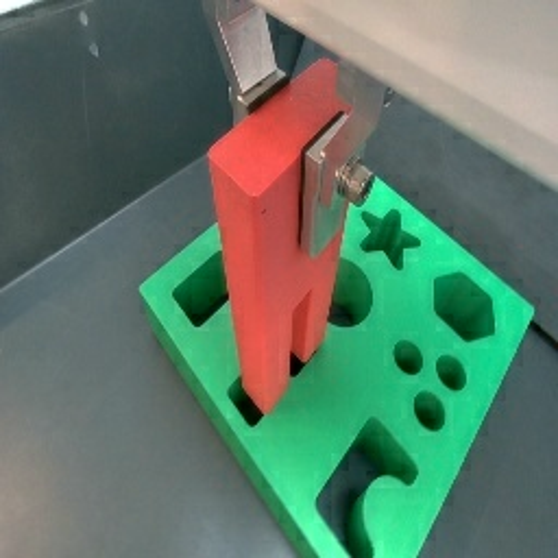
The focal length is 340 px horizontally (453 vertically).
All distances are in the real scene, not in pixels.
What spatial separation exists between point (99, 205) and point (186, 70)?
0.469ft

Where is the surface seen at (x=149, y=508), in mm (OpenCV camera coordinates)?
(-88, 123, 240)

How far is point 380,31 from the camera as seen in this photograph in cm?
7.3

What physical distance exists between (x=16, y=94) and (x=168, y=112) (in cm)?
13.7

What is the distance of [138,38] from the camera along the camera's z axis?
1.056 ft

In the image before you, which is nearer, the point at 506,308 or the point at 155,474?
the point at 155,474

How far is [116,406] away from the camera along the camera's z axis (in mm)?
272

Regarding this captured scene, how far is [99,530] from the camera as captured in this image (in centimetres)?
23.2

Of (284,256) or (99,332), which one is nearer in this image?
(284,256)

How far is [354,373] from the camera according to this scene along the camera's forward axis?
0.243 metres

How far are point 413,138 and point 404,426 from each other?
25.4 centimetres

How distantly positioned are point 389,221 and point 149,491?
0.267 metres

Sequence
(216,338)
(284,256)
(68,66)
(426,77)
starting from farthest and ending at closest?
(68,66)
(216,338)
(284,256)
(426,77)

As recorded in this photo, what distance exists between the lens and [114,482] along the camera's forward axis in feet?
0.810

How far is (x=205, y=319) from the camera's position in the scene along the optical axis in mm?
311

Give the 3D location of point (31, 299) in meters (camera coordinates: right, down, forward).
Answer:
(-0.224, 0.015, 0.313)

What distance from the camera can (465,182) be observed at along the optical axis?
0.352m

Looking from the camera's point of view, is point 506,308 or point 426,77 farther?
point 506,308

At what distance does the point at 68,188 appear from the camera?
12.92 inches

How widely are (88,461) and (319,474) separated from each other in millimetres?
173

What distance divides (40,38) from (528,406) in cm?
47.0

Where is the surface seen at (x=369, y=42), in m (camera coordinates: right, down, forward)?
(0.022, -0.040, 0.075)

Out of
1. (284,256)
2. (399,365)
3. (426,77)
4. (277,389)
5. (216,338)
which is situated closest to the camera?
(426,77)
